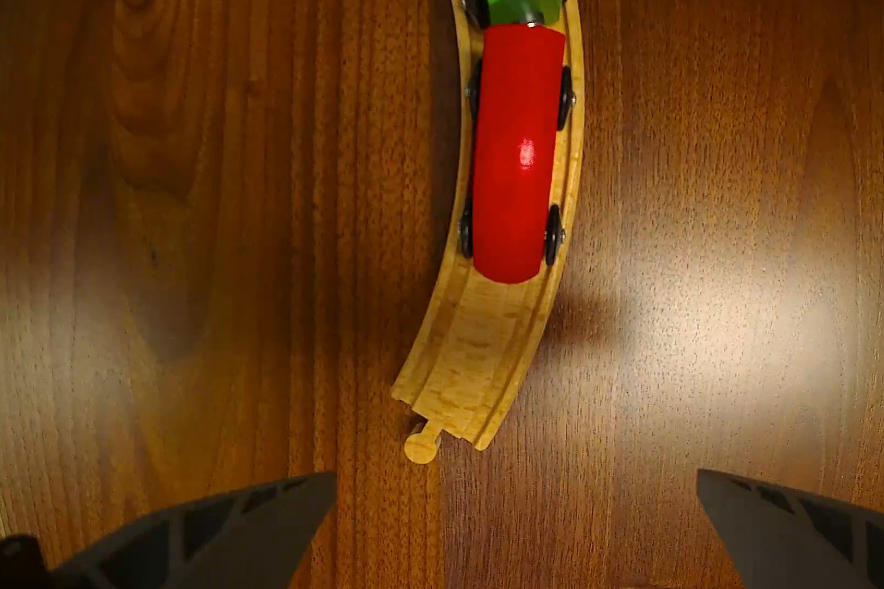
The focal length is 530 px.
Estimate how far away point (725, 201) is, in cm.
18.2
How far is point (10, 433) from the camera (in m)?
0.206
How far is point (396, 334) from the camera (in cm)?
19.4
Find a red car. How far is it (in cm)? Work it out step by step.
Pixel: (518, 92)
Edge pixels: (508, 283), (525, 25)
Size in pixels = sqrt((525 - 508)^2 + (283 - 25)^2) = 259 px
Real size: about 7.2 cm
Distance = focal length * real size / size in pixels = 530 * 7.2 / 259 = 14.7 cm
